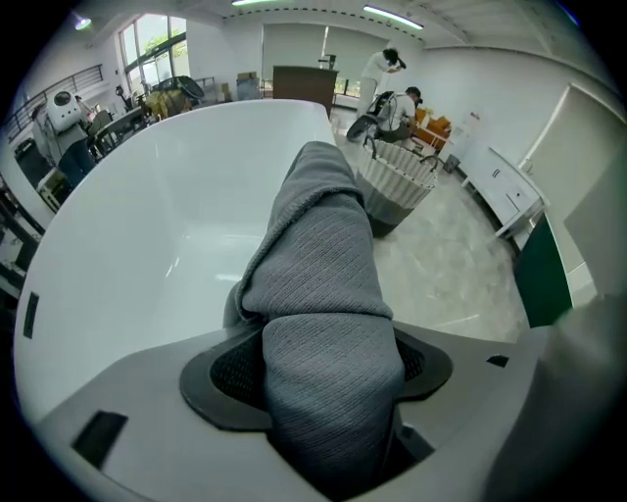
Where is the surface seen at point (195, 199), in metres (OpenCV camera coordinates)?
(-0.501, -0.209, 0.487)

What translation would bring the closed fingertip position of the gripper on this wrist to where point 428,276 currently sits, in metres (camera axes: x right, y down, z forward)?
(0.624, 0.098, 0.627)

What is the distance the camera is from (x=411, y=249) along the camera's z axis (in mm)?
825

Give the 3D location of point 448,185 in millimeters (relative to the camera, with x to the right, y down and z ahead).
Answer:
(1727, -867, 1517)

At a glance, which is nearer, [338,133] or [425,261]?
[425,261]

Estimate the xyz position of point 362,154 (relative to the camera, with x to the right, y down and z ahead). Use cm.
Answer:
(20.5, -44.7, 60.5)

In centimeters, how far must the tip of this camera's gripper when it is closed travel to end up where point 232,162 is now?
57.9

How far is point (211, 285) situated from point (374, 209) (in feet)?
2.545

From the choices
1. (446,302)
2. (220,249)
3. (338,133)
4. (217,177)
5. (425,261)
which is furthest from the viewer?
(338,133)

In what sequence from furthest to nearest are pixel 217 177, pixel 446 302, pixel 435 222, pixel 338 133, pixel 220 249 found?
pixel 338 133 → pixel 435 222 → pixel 446 302 → pixel 220 249 → pixel 217 177

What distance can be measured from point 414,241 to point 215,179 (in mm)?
1105

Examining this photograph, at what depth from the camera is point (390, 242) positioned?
827 mm

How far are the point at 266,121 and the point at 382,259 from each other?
0.781 m

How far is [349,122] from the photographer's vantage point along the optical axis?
7.807 feet

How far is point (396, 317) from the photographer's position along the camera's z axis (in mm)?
602

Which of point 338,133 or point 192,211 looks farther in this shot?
point 338,133

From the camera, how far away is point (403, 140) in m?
1.846

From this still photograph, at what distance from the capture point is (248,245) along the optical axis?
575 mm

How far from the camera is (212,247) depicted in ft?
1.779

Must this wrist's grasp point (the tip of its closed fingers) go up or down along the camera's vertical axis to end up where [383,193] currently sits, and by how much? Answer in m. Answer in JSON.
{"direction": "up", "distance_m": 0.300}

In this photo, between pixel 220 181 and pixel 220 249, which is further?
pixel 220 249

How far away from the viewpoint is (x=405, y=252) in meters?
0.806

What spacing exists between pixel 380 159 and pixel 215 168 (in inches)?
24.52

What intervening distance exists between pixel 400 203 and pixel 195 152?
827 millimetres

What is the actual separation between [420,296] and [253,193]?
91.3 cm

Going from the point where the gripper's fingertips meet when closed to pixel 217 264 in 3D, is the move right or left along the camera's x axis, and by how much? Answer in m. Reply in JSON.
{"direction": "left", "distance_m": 0.401}

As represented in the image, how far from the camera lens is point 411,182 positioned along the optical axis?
468 millimetres
